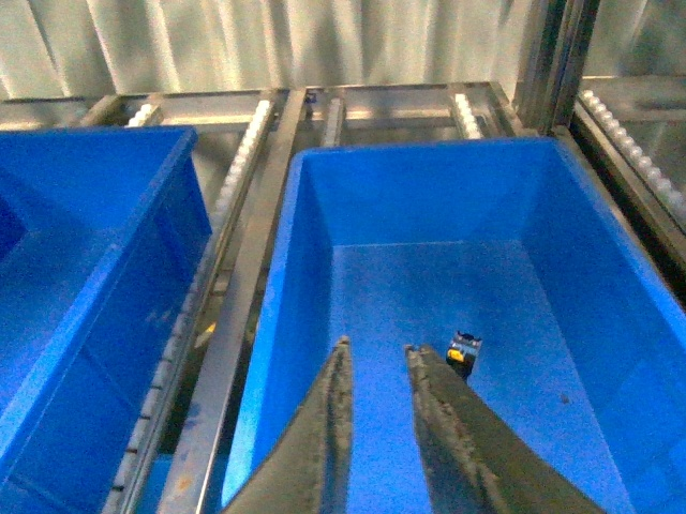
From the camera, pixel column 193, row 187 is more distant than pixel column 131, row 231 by 185 millimeters.
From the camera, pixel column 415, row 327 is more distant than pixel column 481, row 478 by 481 millimeters.
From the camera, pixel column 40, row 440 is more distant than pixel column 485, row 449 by 264 millimeters.
